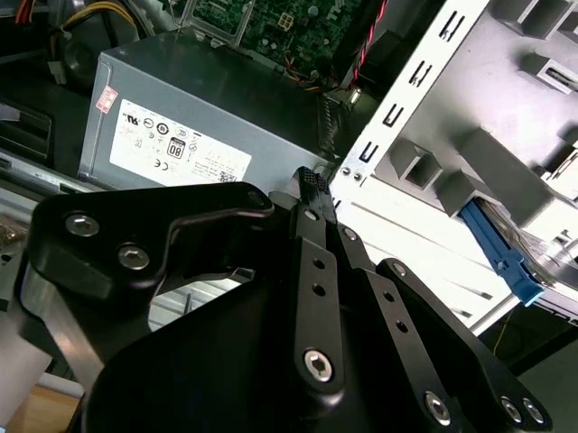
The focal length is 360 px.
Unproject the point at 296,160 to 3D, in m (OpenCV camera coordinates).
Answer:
(0.005, -0.032, 0.208)

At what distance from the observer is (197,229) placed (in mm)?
95

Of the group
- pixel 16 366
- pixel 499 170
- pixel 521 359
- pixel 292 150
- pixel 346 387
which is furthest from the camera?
pixel 521 359

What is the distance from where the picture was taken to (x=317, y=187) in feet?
0.51

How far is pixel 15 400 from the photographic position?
1.275ft

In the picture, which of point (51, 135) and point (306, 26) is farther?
point (306, 26)

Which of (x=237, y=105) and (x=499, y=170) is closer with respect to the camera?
(x=237, y=105)

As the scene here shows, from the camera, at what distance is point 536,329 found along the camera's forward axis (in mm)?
1662

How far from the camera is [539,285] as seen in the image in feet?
0.82

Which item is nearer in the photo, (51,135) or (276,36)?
(51,135)

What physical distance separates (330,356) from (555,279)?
0.894 feet

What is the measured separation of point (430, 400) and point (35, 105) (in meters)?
0.34

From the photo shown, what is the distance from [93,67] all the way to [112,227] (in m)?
0.33

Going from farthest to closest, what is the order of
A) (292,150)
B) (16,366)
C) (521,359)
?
(521,359)
(16,366)
(292,150)

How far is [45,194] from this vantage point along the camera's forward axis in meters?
0.22

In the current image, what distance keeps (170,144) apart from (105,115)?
1.52 inches

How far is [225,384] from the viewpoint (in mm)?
62

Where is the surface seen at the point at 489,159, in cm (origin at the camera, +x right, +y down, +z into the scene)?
(17.8, -4.9, 31.2)

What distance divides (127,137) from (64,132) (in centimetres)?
9.9

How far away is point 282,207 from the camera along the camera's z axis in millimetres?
129

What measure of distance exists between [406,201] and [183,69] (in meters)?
0.28

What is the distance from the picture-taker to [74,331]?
0.07 m

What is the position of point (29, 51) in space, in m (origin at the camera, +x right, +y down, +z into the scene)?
(-0.220, -0.139, 0.301)
